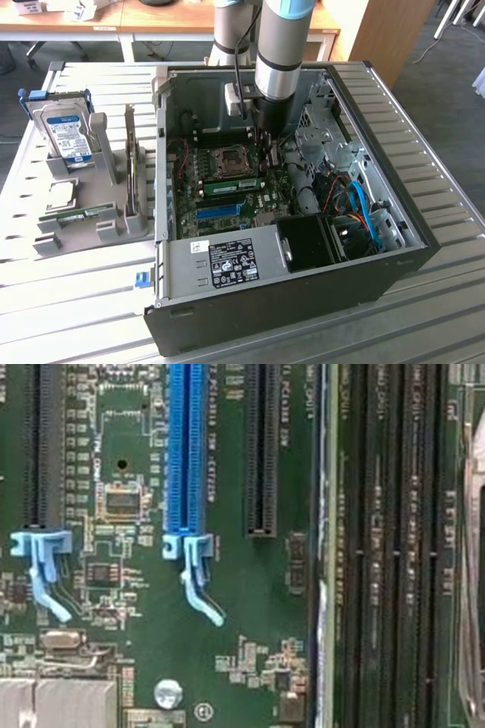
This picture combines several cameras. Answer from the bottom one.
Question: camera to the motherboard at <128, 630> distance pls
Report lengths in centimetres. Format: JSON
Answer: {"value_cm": 20.3}

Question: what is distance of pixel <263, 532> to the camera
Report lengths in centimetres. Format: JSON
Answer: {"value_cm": 19.1}

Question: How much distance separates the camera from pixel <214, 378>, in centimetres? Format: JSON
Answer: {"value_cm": 19.8}

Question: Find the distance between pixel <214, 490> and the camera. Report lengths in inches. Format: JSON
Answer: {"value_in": 7.8}

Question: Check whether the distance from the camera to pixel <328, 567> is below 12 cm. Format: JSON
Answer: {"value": false}

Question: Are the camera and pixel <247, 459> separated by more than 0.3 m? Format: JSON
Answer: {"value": false}

